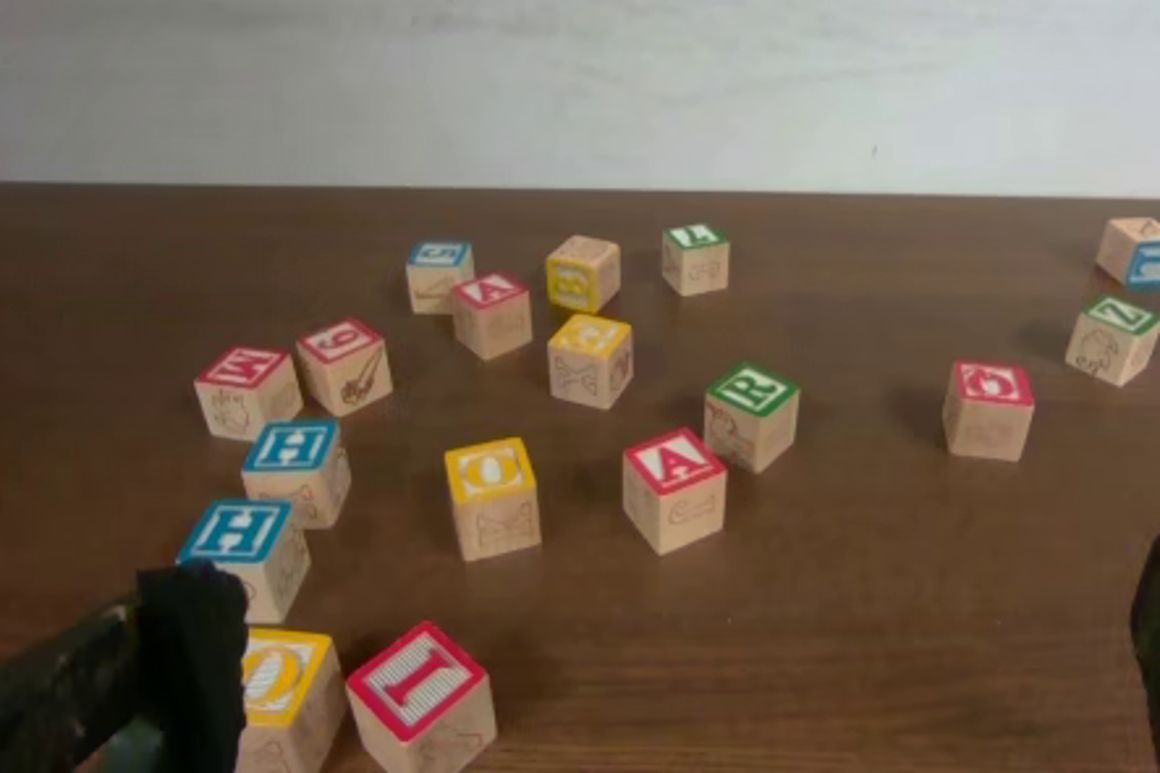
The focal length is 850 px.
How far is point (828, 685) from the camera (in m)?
0.28
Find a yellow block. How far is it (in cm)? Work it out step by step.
Position in the image: (490, 472)
Endpoints: (448, 479), (527, 463)
Size in pixels = √((527 − 448)² + (479 − 463)²) = 81 px
Real size ≈ 2.9 cm
Distance = focal length × real size ÷ size in pixels = 850 × 2.9 ÷ 81 = 30.4 cm
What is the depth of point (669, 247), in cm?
49.6
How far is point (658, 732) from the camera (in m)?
0.26
